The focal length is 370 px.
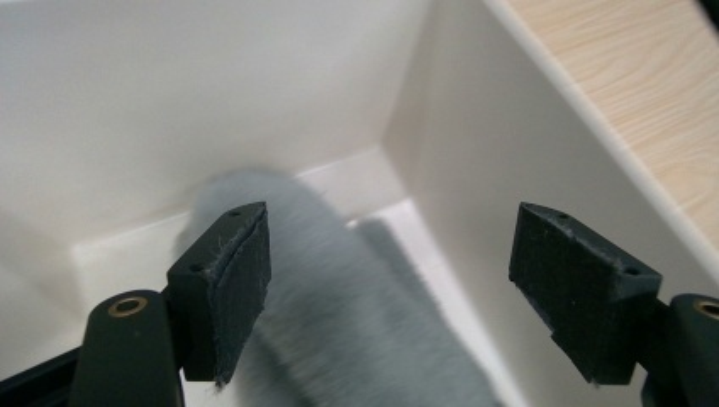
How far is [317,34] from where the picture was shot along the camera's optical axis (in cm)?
17.7

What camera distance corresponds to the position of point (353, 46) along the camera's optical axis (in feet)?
0.629

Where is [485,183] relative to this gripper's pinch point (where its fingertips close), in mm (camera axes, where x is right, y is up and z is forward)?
(60, 17, 91)

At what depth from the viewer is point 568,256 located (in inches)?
3.11

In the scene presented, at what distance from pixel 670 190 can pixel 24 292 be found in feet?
1.451

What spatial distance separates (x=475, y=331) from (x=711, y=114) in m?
0.342

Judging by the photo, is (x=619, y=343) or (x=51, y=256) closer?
(x=619, y=343)

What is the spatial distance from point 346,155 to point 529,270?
0.189 m

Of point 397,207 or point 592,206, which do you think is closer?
point 592,206

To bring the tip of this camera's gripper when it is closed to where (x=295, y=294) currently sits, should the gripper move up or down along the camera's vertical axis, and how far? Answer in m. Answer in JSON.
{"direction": "down", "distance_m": 0.037}

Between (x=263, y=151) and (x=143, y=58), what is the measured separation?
3.44 inches

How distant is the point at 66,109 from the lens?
0.152 meters

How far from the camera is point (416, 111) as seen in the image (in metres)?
0.231

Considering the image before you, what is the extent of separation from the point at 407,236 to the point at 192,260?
19.2 centimetres

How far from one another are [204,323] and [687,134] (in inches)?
17.30

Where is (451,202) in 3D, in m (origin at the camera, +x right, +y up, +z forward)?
(0.059, 0.000, 0.230)

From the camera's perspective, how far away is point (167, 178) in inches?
8.20

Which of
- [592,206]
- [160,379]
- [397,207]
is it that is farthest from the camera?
[397,207]

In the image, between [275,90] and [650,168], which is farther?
[650,168]

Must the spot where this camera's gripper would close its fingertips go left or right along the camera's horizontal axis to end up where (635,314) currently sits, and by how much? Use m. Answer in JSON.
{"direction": "right", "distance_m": 0.041}

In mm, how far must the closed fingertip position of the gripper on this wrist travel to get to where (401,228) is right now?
140

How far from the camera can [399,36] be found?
19.8 centimetres

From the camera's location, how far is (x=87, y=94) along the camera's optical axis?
0.151 m

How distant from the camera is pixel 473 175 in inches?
8.20

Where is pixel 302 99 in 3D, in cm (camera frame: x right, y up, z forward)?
(-3.1, 5.8, 20.6)

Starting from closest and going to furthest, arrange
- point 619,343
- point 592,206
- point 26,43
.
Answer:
point 619,343, point 26,43, point 592,206

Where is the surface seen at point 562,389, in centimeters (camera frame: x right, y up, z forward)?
(11.1, -10.1, 19.8)
